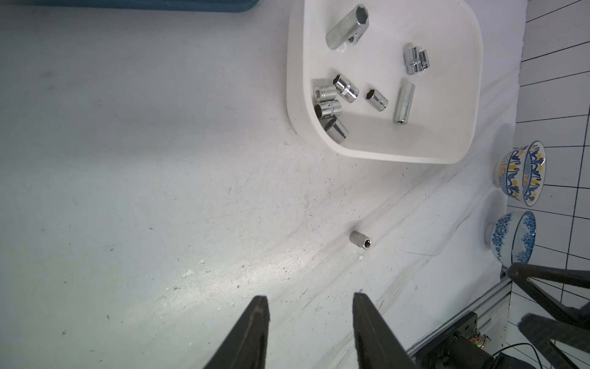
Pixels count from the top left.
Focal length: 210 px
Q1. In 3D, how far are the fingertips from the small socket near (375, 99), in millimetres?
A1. ~230 millimetres

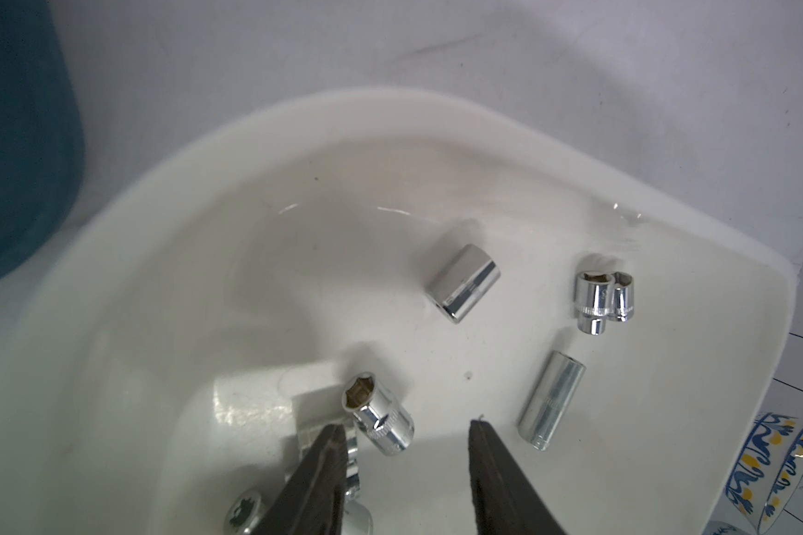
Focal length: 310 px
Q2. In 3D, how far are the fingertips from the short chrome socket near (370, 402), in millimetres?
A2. ~22 millimetres

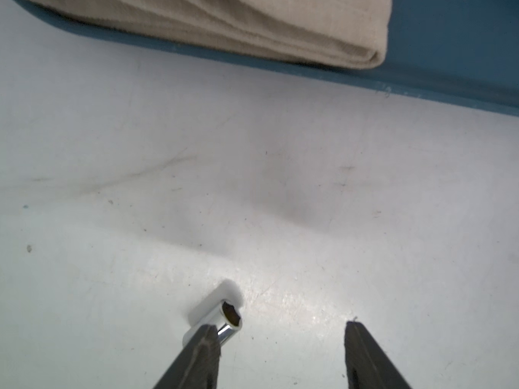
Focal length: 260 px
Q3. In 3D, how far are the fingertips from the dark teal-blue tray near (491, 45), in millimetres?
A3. ~147 millimetres

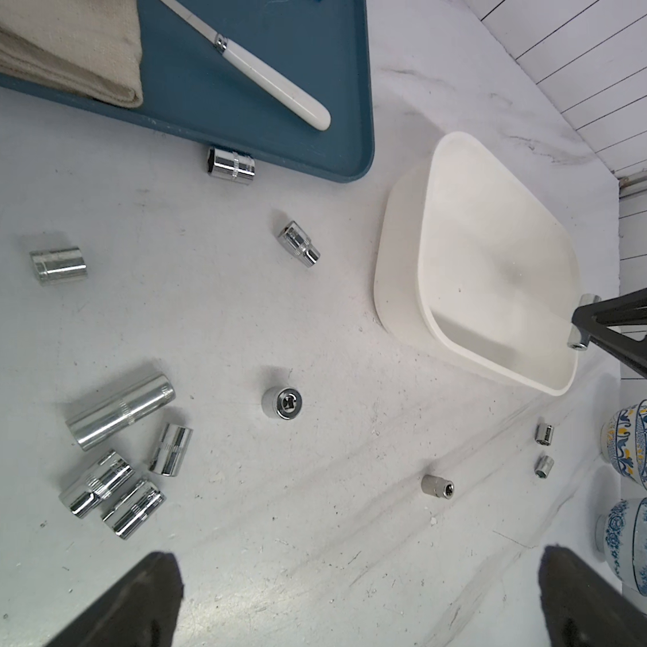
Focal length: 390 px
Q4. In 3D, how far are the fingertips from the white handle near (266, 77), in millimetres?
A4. ~269 millimetres

